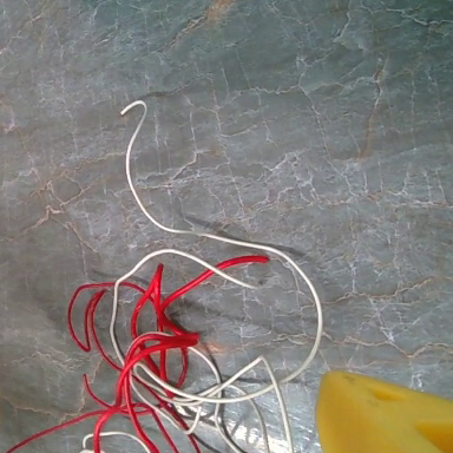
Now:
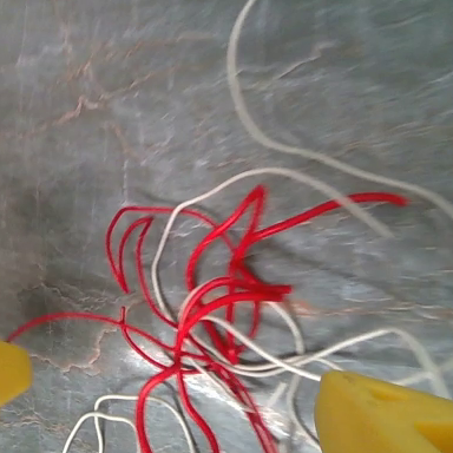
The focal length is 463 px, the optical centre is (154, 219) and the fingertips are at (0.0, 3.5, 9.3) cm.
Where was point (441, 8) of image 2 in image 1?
[266, 119]
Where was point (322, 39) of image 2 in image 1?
[196, 148]
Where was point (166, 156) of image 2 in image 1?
[109, 243]
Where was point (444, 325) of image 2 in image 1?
[308, 347]
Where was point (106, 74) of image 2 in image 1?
[62, 188]
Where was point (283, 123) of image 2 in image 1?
[181, 211]
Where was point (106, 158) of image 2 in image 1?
[70, 250]
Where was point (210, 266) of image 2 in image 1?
[149, 323]
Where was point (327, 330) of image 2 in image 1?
[234, 362]
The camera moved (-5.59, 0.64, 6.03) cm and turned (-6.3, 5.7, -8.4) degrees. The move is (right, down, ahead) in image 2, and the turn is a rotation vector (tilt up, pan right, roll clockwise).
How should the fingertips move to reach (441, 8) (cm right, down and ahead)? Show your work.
Match in image 1: (266, 119)
Lens distortion: small
Corrected for the turn = (266, 119) rotated by (6.3, -5.7, 8.4) degrees = (238, 81)
Shift in x = 238 − 441 = -203 px
Pixels from centre = 238 − 154 = 84 px
Depth = (focal length × move right − pixels from centre × move ahead) / shift = (463 × (-5.59) − 84 × 6.03) / (-203) = (-2588.17 − 506.52) / (-203) = -3094.69 / (-203) = 15.2 cm
Right of the camera = (x − centre x) × depth / focal length = (441 − 154) × 15.2 / 463 = 9.4 cm
Down from the camera = (y − centre y) × depth / focal length = (8 − 219) × 15.2 / 463 = -6.9 cm
From the fingertips = (right, down, depth) − fingertips = (9.4, -6.9, 15.2) − (0.0, 3.5, 9.3) = (9.4, -10.4, 5.9) cm
If I closed now, would that point be between the fingertips? no
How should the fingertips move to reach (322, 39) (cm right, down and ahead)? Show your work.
Match in image 1: (196, 148)
Lens distortion: small
Corrected for the turn = (196, 148) rotated by (6.3, -5.7, 8.4) degrees = (164, 99)
Shift in x = 164 − 322 = -158 px
Pixels from centre = 164 − 154 = 10 px
Depth = (focal length × move right − pixels from centre × move ahead) / shift = (463 × (-5.59) − 10 × 6.03) / (-158) = (-2588.17 − 60.3) / (-158) = -2648.47 / (-158) = 16.8 cm
Right of the camera = (x − centre x) × depth / focal length = (322 − 154) × 16.8 / 463 = 6.1 cm
Down from the camera = (y − centre y) × depth / focal length = (39 − 219) × 16.8 / 463 = -6.5 cm
From the fingertips = (right, down, depth) − fingertips = (6.1, -6.5, 16.8) − (0.0, 3.5, 9.3) = (6.1, -10.0, 7.5) cm
If I closed now, would that point be between the fingertips? no
